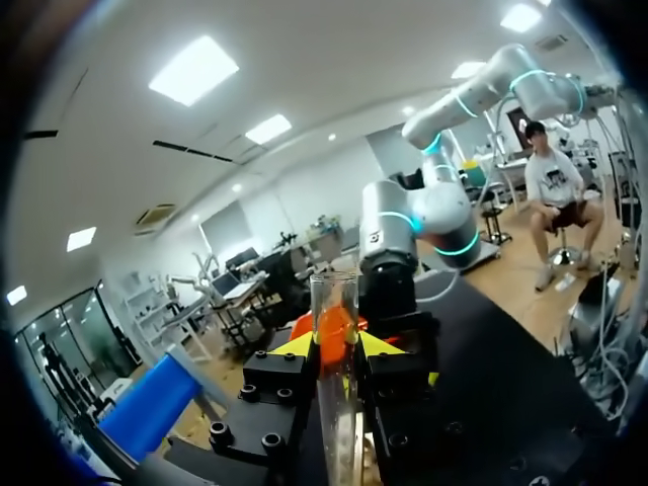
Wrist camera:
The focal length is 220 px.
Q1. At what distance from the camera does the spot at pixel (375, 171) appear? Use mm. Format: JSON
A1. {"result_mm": 4919}

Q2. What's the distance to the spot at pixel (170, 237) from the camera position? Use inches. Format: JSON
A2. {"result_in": 175.7}

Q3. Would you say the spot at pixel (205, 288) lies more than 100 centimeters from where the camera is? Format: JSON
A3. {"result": true}

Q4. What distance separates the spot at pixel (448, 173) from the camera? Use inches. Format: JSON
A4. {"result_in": 17.6}

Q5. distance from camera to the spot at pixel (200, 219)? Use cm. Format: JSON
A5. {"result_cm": 499.1}

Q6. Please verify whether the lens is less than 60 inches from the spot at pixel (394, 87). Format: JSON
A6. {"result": false}

